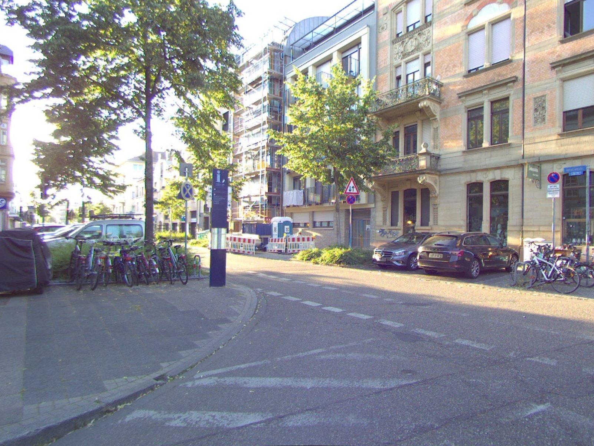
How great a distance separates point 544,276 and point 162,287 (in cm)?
979

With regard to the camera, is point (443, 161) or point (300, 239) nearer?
point (443, 161)

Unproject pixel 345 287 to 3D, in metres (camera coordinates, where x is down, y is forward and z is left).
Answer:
(1.58, 9.21, -1.23)

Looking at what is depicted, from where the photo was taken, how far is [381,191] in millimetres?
22386

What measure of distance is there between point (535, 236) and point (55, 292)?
16742mm

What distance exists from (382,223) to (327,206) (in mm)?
5392

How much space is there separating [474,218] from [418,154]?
4463 mm

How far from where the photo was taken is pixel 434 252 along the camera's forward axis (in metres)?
11.9

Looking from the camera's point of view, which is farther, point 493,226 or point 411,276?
point 493,226

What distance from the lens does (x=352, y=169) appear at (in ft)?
54.7

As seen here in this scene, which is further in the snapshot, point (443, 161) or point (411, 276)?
point (443, 161)

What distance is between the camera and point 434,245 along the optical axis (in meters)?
11.9

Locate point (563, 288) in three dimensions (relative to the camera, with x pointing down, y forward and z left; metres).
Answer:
(1.66, 9.42, -7.07)

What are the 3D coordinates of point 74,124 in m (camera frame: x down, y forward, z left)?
(-2.76, 10.98, 6.50)

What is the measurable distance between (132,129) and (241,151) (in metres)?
19.9

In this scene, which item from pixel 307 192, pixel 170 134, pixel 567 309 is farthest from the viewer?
pixel 307 192

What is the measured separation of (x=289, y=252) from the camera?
22.1m

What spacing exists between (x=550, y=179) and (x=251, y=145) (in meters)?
24.4

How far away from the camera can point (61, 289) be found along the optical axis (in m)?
7.79

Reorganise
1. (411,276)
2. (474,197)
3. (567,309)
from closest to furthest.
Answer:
(567,309)
(411,276)
(474,197)

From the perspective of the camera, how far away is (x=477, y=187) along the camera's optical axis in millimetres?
21321

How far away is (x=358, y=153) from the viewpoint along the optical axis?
56.7 ft

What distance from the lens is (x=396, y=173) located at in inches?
814
